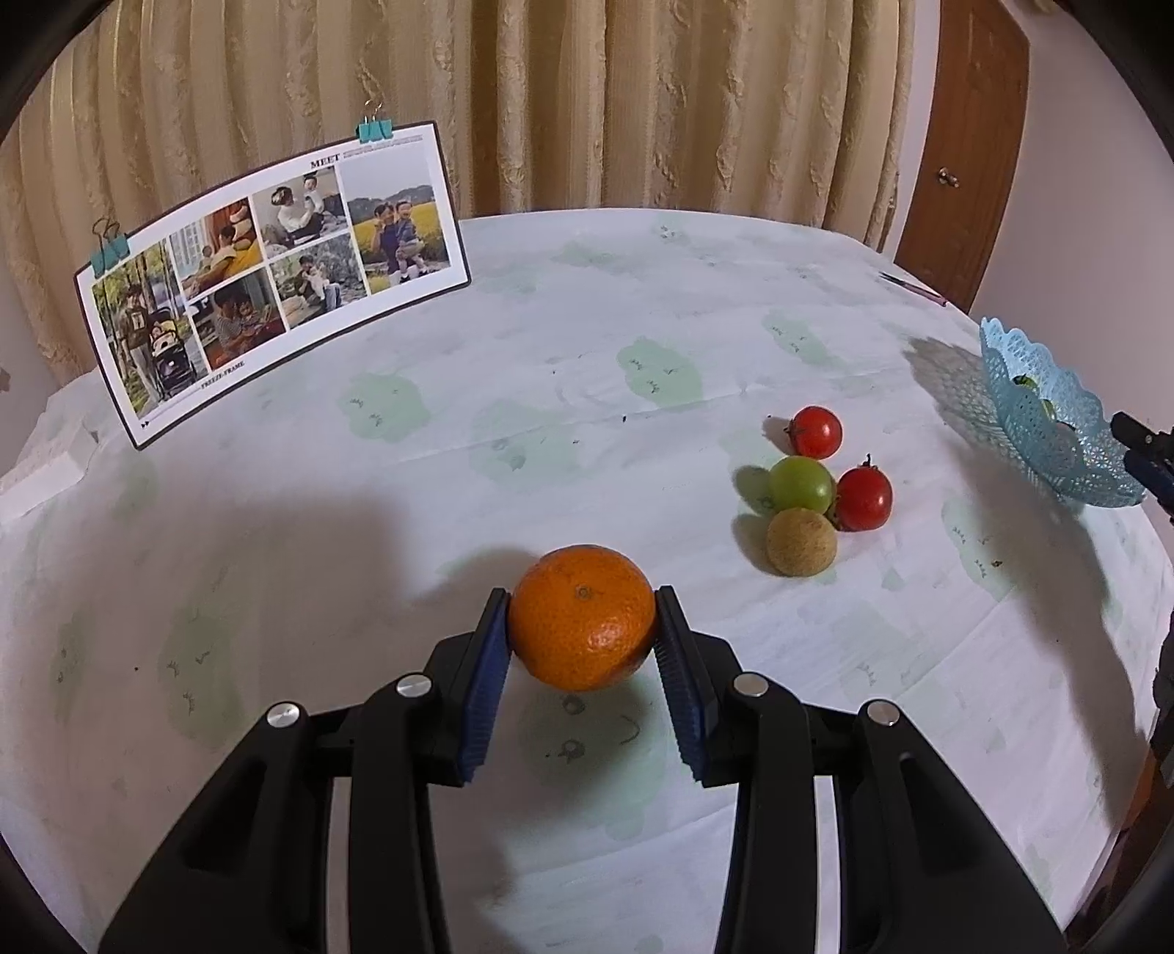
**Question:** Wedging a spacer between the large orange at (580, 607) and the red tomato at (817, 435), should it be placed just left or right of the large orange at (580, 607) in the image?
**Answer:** right

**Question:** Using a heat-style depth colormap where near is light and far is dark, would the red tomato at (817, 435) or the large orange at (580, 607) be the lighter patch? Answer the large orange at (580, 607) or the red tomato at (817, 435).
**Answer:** the large orange

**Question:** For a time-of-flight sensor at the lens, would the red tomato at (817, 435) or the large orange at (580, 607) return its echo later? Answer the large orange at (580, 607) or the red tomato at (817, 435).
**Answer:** the red tomato

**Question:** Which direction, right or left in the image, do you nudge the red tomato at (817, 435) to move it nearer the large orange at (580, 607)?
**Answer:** left

